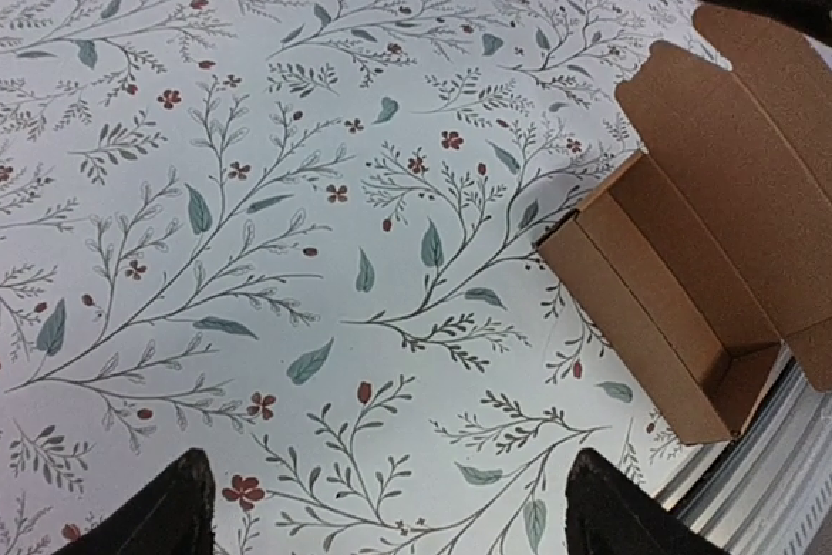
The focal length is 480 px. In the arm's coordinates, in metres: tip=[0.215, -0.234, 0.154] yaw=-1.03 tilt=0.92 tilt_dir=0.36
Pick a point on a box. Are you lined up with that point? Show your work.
Box: at (704, 256)
Going straight down, the gripper lands at: (321, 467)
Gap right in the image ~ 0.255 m
Gap up in the image ~ 0.123 m
Image right, in the arm's axes = (cos(yaw), sin(yaw)) = (cos(-1.03), sin(-1.03)) = (0.515, -0.857)
Image up, in the arm's axes = (-sin(yaw), cos(yaw)) = (0.857, 0.515)
Move = gap right * image right + gap up * image up = 0.255 * (0.515, -0.857) + 0.123 * (0.857, 0.515) = (0.237, -0.155) m
Goal = tip + move = (0.215, -0.234) + (0.237, -0.155) = (0.452, -0.389) m
Distance to move = sqrt(0.237**2 + (-0.155)**2) = 0.283 m
Lined up (within 0.02 m)? 0.283 >= 0.02, so no
